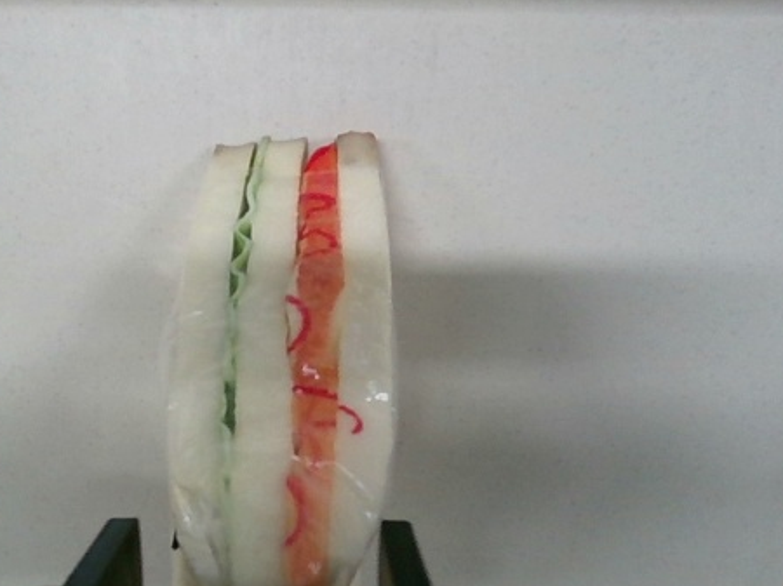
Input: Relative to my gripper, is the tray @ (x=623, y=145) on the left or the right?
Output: right
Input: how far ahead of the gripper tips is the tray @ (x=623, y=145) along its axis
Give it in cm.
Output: 4.5
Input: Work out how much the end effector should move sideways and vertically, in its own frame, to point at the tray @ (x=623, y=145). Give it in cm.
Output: right by 10.1 and up by 10.0
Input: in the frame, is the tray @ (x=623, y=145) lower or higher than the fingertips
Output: higher
